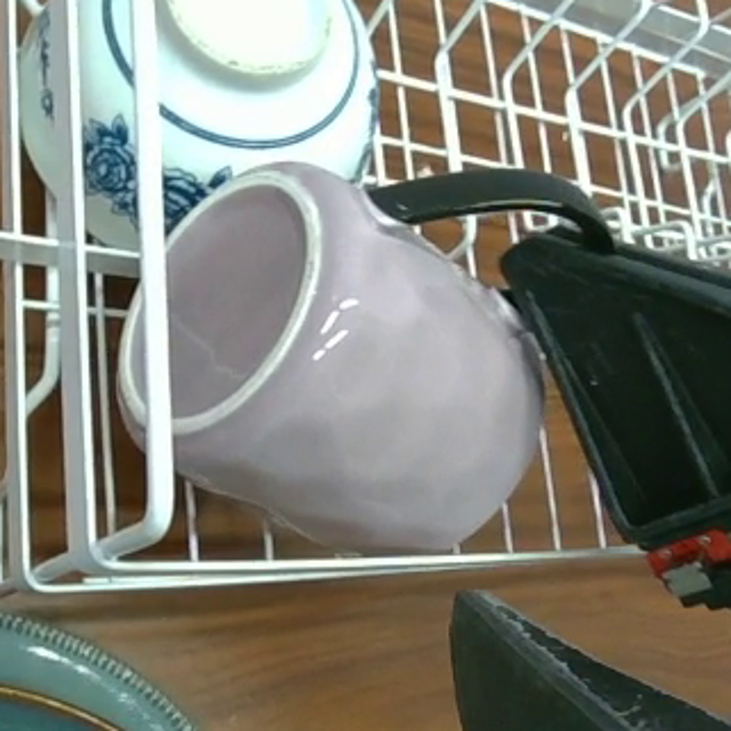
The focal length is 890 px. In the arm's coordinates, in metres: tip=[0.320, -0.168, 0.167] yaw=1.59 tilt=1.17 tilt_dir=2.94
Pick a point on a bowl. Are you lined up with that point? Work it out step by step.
Bowl: at (267, 64)
Where the gripper would land, going straight down: (32, 653)
Offset right in the image ≈ 0.035 m
Offset up in the image ≈ 0.150 m
Image right, in the arm's axes = (cos(yaw), sin(yaw)) = (cos(1.59), sin(1.59)) = (-0.019, 1.000)
Image up, in the arm's axes = (-sin(yaw), cos(yaw)) = (-1.000, -0.019)
Move = offset right × image right + offset up × image up = 0.035 × (-0.019, 1.000) + 0.150 × (-1.000, -0.019) = (-0.151, 0.032) m
Target = tip + move = (0.320, -0.168) + (-0.151, 0.032) = (0.169, -0.136) m
Length of the move = √((-0.151)² + 0.032²) = 0.154 m
Lined up (within 0.02 m)? 0.154 ≥ 0.02, so no
